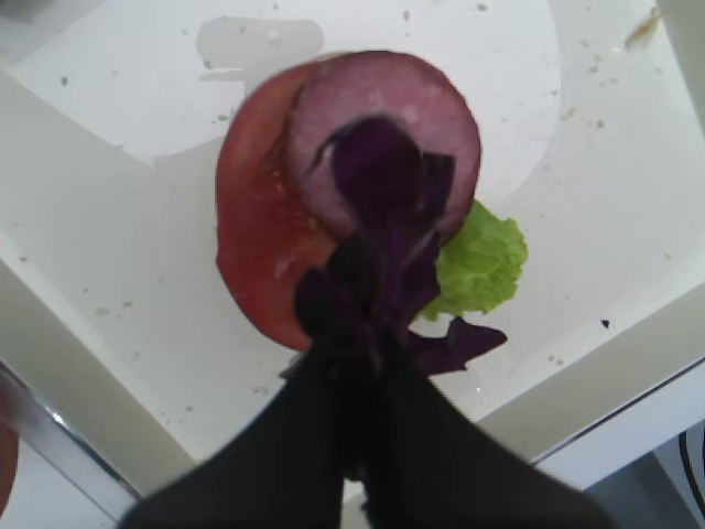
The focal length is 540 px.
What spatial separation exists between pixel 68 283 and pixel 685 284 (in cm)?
23.8

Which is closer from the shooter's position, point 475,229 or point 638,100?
point 475,229

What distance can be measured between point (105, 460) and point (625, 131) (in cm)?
21.7

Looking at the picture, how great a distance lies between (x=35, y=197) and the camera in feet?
0.584

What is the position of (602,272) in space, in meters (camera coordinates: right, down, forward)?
(0.099, 0.013, 0.216)

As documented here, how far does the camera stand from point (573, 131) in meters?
0.196

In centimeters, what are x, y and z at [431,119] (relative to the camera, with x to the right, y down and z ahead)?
(2.1, -3.3, 14.8)

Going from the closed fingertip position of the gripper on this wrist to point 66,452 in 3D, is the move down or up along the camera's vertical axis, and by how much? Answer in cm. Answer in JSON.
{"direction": "down", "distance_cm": 4.3}

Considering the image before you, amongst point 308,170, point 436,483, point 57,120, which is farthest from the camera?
point 57,120

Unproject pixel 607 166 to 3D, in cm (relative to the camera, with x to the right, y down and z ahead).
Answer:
(9.4, -2.7, 20.2)

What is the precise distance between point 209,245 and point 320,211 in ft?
0.181

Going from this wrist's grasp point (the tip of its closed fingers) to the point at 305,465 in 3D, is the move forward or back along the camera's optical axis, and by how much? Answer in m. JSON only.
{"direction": "back", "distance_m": 0.055}

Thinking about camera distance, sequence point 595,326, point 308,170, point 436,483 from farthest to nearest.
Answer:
1. point 595,326
2. point 308,170
3. point 436,483

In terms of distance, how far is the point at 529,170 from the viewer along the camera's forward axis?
7.81 inches

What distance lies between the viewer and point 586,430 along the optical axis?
212mm

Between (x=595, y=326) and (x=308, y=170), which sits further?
(x=595, y=326)

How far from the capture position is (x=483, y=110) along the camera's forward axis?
18.9 centimetres

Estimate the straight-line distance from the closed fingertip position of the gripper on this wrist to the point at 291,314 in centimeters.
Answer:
5.3

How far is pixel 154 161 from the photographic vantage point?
179 millimetres

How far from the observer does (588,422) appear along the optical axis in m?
0.212

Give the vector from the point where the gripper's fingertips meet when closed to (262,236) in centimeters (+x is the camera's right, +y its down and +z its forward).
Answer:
(-2.9, -2.9, 4.1)

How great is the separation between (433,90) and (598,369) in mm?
144

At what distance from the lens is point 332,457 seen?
7.0 cm

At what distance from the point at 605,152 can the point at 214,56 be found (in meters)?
0.142

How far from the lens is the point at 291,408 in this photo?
0.269 ft

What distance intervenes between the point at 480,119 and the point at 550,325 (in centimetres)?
9.1

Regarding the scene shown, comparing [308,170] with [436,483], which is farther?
[308,170]
